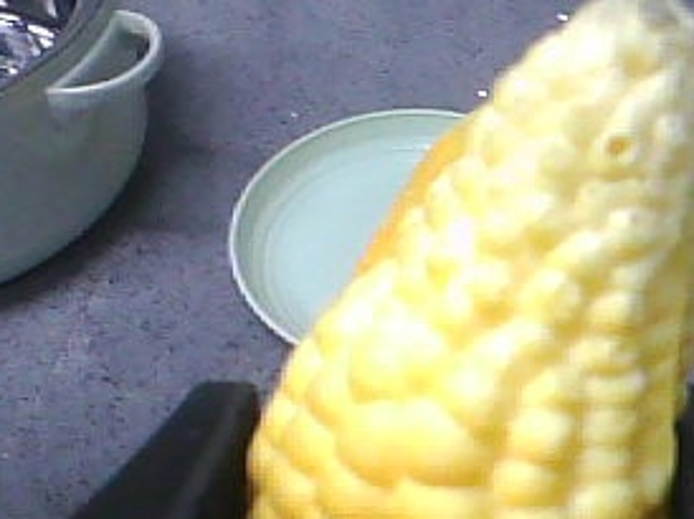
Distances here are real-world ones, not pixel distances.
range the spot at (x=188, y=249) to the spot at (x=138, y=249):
2.7 centimetres
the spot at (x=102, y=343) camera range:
64.6 centimetres
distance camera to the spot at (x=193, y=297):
66.4 centimetres
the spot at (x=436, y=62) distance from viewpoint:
79.6 centimetres
